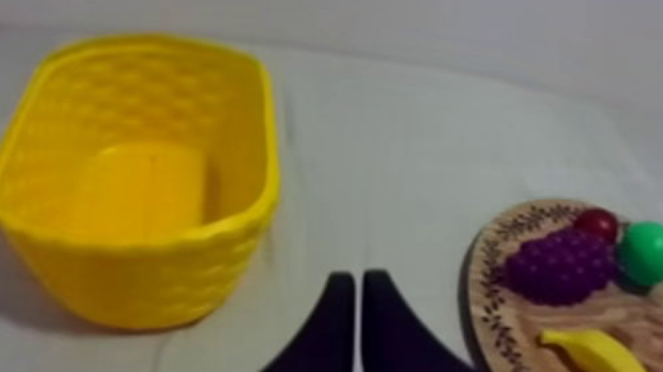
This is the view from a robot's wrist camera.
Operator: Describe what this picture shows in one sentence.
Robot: A robot gripper points at a pale surface with an empty yellow basket on the left and a round patterned board holding colourful toy fruit on the right.
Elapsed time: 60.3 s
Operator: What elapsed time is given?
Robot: 60.3 s
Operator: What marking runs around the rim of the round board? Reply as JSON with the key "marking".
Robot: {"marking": "dark leafy vine pattern"}
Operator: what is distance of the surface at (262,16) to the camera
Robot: Approximately 26in.
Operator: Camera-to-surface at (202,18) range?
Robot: 26in from the camera.
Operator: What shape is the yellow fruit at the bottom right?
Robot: Long and curved
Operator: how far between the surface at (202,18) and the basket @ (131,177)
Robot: The distance is about 12in.
